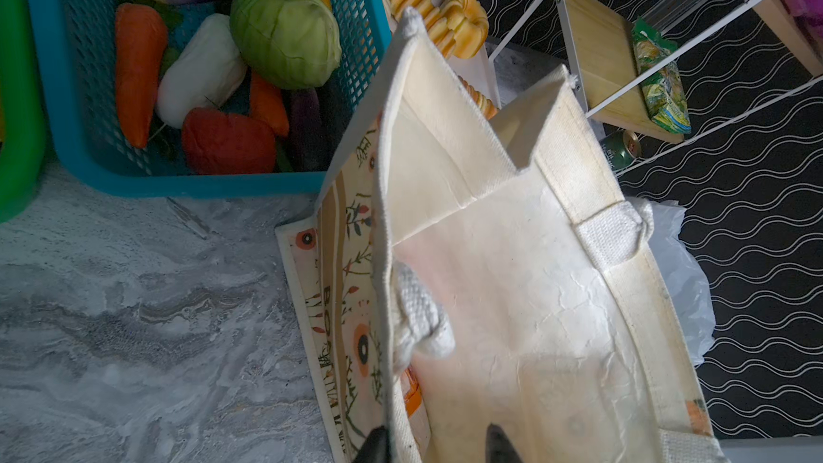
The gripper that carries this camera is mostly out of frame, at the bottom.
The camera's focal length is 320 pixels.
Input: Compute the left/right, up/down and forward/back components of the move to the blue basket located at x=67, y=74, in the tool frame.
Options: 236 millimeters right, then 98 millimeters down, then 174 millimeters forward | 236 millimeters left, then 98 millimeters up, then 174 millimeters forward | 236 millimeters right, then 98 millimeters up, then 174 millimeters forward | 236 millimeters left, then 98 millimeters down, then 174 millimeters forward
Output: 236 millimeters left, then 98 millimeters up, then 174 millimeters forward
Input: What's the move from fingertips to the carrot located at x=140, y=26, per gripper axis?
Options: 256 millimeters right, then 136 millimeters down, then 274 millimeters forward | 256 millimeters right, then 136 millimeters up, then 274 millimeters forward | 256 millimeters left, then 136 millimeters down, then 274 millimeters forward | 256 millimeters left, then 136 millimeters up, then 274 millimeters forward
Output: 256 millimeters left, then 136 millimeters up, then 274 millimeters forward
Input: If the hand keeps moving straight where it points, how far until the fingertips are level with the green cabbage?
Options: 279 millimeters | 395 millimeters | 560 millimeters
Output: 279 millimeters
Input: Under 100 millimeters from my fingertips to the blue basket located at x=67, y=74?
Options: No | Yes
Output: No
